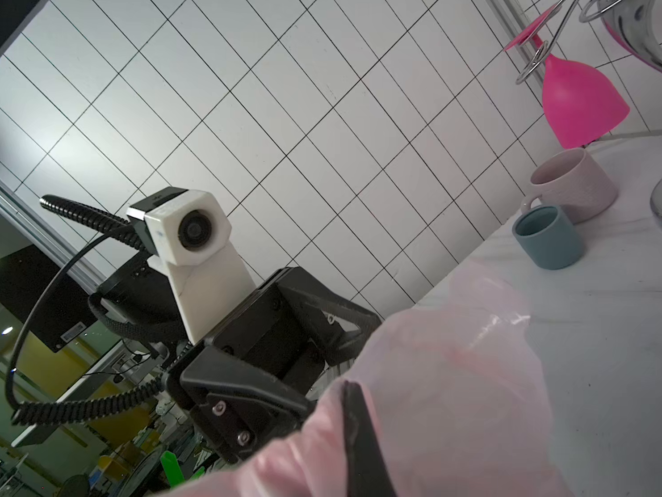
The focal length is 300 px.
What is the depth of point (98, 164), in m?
0.608
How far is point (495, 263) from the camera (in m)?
0.591
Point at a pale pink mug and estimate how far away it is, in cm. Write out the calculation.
Location: (571, 183)
Endpoints: (543, 163), (584, 220)
Size in pixels = √((584 - 543)² + (220 - 163)²) = 70 px
Actual size ≈ 12.1 cm
Distance from the camera = focal length × actual size / size in pixels = 300 × 12.1 / 70 = 51.9 cm
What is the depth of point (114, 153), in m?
0.608
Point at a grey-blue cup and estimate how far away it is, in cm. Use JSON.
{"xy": [544, 231], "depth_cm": 44.8}
